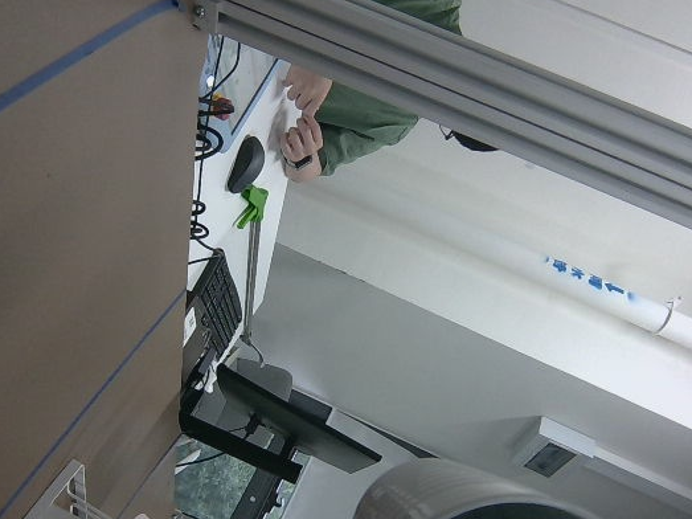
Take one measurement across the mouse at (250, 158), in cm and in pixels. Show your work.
Real size ≈ 10.2 cm
Endpoints: (238, 192), (257, 139)
Size in pixels = √((257 − 238)² + (192 − 139)²) = 56 px
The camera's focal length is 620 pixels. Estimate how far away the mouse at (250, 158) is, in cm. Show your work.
Depth = focal length × real size / size in pixels = 620 × 10.2 / 56 = 112.9 cm
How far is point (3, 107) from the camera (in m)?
0.362
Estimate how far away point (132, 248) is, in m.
0.610
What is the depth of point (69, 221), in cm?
48.2
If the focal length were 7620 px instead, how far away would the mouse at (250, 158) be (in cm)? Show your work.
Depth = focal length × real size / size in pixels = 7620 × 10.2 / 56 = 1387.9 cm
